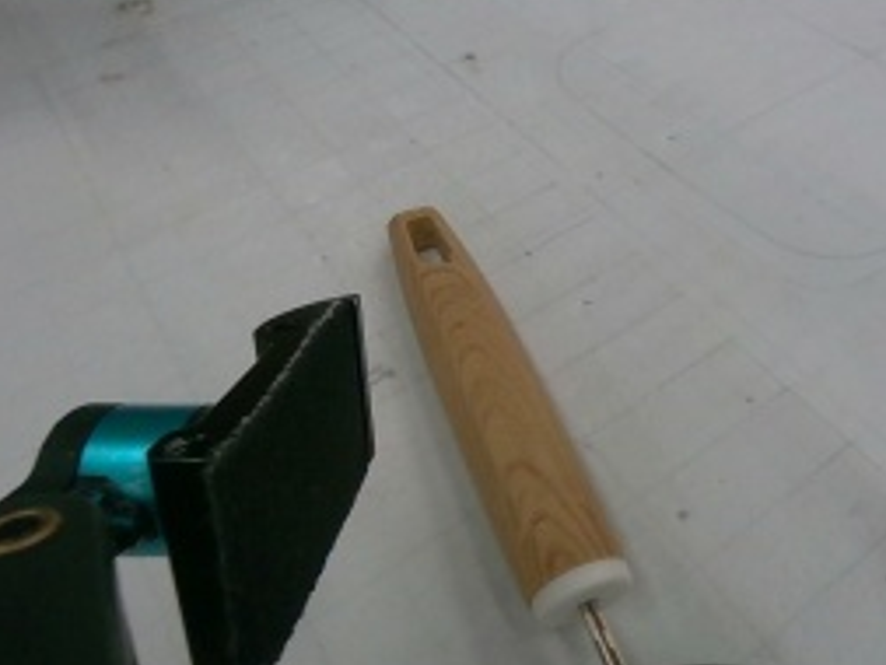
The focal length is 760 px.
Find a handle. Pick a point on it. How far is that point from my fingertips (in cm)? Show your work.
Where the fingertips would meet: at (622, 369), depth ≈ 11.2 cm
Handle: at (530, 477), depth ≈ 14.7 cm
Forward = object depth − fingertip depth = 14.7 − 11.2 = 3.5 cm
Right of the fingertips ≈ -1.5 cm
Down from the fingertips ≈ 2.4 cm
Straight-line distance = √(forward² + right² + down²) = √(3.5² + (-1.5)² + 2.4²) = 4.5 cm
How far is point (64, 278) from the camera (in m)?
0.22
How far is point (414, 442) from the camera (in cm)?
17.9
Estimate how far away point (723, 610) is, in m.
0.15
